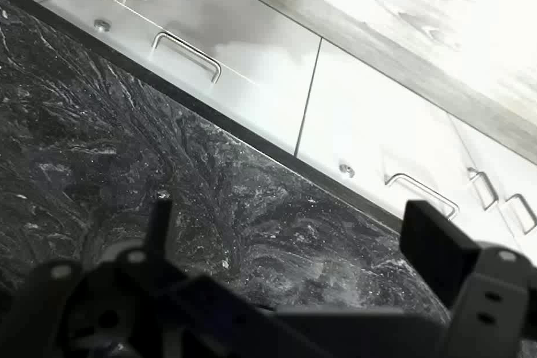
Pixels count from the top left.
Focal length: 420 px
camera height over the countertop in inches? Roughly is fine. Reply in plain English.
It's 19 in up.
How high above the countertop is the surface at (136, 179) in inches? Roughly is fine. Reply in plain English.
Its height is 0 in.
